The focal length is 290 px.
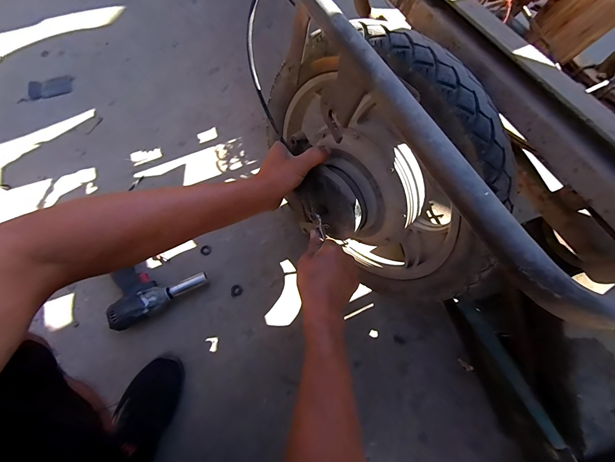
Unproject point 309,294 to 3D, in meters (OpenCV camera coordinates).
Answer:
(0.003, 0.086, 0.389)

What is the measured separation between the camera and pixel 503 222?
186 mm

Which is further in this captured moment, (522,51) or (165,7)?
(165,7)

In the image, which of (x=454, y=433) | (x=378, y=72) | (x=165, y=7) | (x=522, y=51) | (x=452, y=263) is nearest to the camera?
(x=378, y=72)

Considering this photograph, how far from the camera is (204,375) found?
1.878ft

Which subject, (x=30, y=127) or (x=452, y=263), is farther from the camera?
(x=30, y=127)

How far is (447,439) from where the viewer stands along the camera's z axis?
523 mm

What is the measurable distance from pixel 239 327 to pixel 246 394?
13.0cm

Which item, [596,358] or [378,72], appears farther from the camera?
[596,358]

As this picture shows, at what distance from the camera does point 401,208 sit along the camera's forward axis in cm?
40.7

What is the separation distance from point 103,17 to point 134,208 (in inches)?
37.56

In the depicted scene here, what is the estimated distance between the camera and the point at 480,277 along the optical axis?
37.2 centimetres

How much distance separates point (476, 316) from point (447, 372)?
0.136m

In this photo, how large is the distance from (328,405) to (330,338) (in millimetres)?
70

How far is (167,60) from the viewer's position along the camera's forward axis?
2.712 ft

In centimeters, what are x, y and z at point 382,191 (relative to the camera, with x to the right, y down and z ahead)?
(10.6, -5.6, 40.4)

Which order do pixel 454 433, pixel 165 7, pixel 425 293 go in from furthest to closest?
pixel 165 7 → pixel 454 433 → pixel 425 293

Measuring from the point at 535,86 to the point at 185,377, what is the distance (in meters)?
0.691

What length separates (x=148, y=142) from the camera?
0.741 metres

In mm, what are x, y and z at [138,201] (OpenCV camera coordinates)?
(-177, -31, 299)

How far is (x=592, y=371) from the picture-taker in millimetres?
407

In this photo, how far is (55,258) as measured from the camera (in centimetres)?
25.6

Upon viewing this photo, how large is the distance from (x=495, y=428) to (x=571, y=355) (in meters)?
0.227
